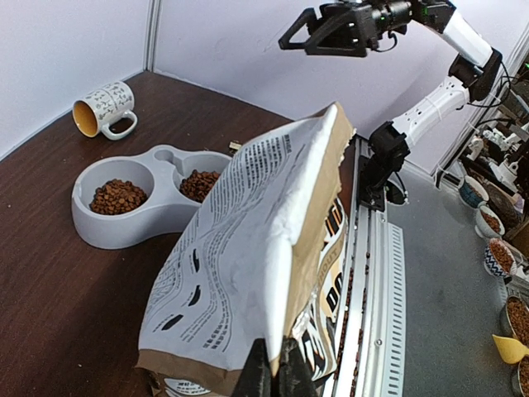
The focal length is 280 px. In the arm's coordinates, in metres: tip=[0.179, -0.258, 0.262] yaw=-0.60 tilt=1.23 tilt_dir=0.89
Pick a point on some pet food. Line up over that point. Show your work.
Pet food: at (116, 198)
Going straight down, the gripper lands at: (274, 351)
Offset right in the image ≈ -0.199 m
Offset up in the image ≈ 0.252 m
Image right, in the arm's axes = (cos(yaw), sin(yaw)) = (cos(-0.60), sin(-0.60)) = (0.825, -0.565)
Image up, in the arm's axes = (-sin(yaw), cos(yaw)) = (0.565, 0.825)
Move = offset right × image right + offset up × image up = -0.199 × (0.825, -0.565) + 0.252 × (0.565, 0.825) = (-0.022, 0.320) m
Goal = tip + move = (0.179, -0.258) + (-0.022, 0.320) = (0.157, 0.062) m
Distance to move = √((-0.022)² + 0.320²) = 0.321 m
Lined up before moving (within 0.02 m)? 0.321 ≥ 0.02, so no
